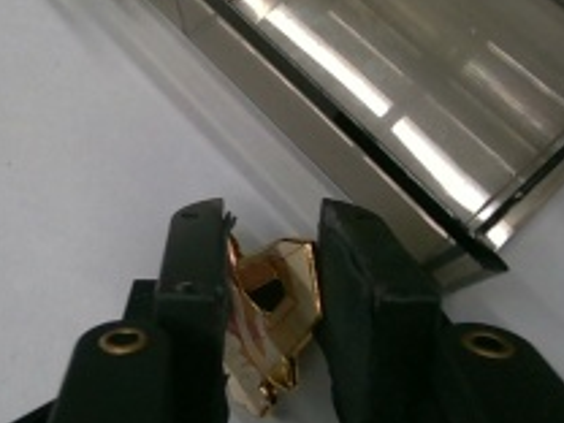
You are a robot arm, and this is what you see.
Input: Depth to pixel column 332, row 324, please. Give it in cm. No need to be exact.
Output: Pixel column 332, row 324 sits about 9 cm away.
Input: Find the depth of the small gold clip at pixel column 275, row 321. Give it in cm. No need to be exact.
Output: Depth: 9 cm.
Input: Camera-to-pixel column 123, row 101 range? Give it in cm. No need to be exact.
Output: Close to 13 cm.
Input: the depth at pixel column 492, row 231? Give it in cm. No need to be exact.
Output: Around 12 cm.
